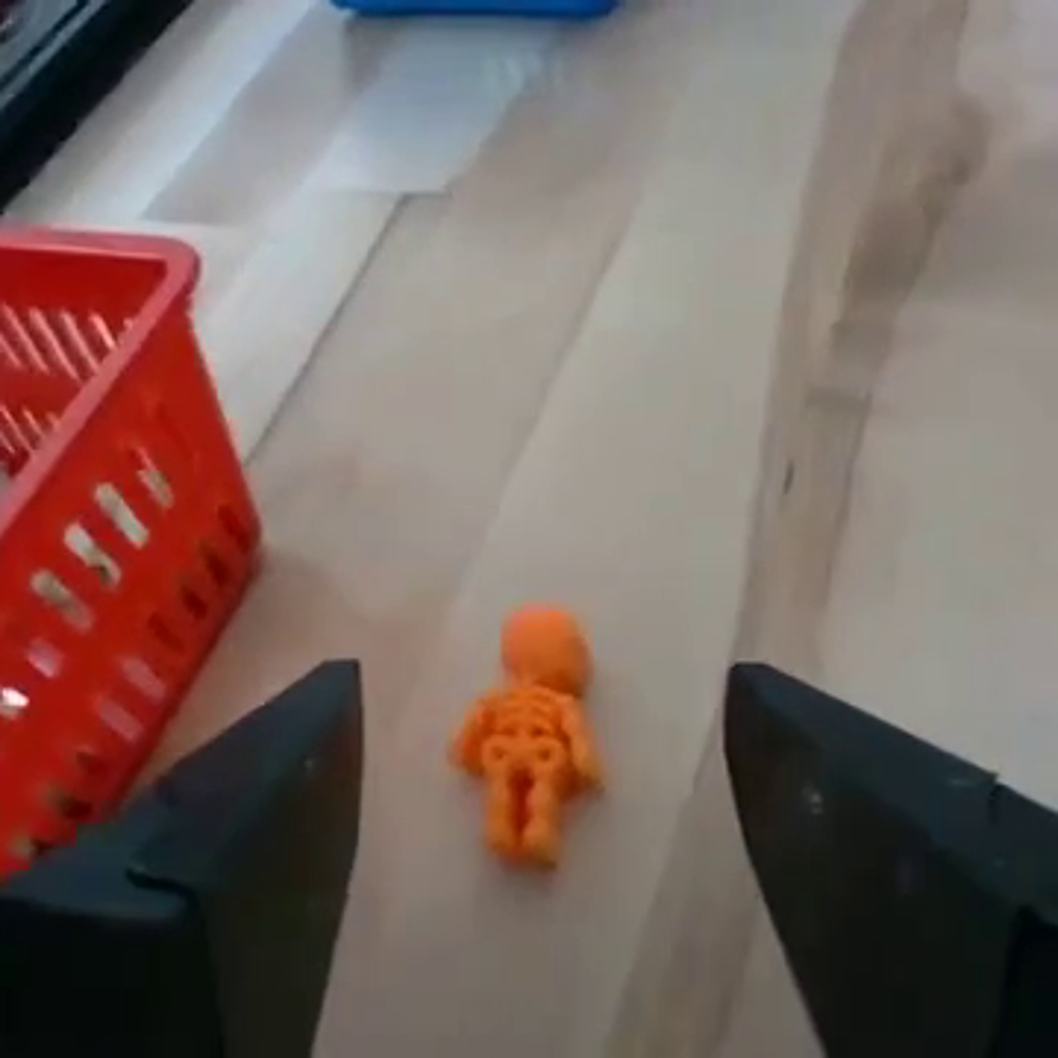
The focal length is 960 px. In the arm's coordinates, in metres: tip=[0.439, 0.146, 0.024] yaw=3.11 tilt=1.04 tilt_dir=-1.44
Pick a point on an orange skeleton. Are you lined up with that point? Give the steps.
Orange skeleton: at (524, 756)
Spot straight below the gripper: (577, 768)
Error right in the picture ≈ -0.007 m
Error up in the picture ≈ 0.002 m
Picture right, in the arm's axes = (cos(yaw), sin(yaw)) = (cos(3.11), sin(3.11)) = (-1.000, 0.032)
Picture up, in the arm's axes = (-sin(yaw), cos(yaw)) = (-0.032, -1.000)
Move = error right × picture right + error up × picture up = -0.007 × (-1.000, 0.032) + 0.002 × (-0.032, -1.000) = (0.007, -0.002) m
New position = tip + move = (0.439, 0.146) + (0.007, -0.002) = (0.446, 0.144) m
Length of the move = √(0.007² + (-0.002)²) = 0.007 m
Lined up (within 0.02 m)? 0.007 < 0.02, so yes
